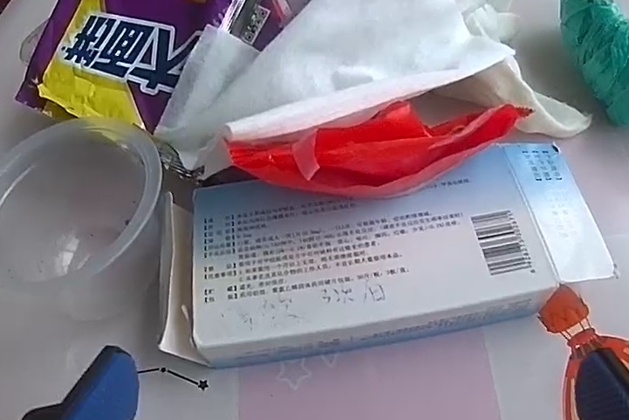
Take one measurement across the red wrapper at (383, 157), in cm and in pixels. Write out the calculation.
Real span ~ 2.9 cm
Edge pixels: (373, 115), (393, 196)
Span in the image = sqrt((393 - 373)**2 + (196 - 115)**2) = 83 px
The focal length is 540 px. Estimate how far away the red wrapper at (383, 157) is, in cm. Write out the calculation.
Distance from the camera = focal length * real span / span in the image = 540 * 2.9 / 83 = 18.9 cm
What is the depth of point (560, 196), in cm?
19.8
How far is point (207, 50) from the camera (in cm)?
20.9
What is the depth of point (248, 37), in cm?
21.2
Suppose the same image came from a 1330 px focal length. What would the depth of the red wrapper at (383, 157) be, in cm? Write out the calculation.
Distance from the camera = focal length * real span / span in the image = 1330 * 2.9 / 83 = 46.5 cm
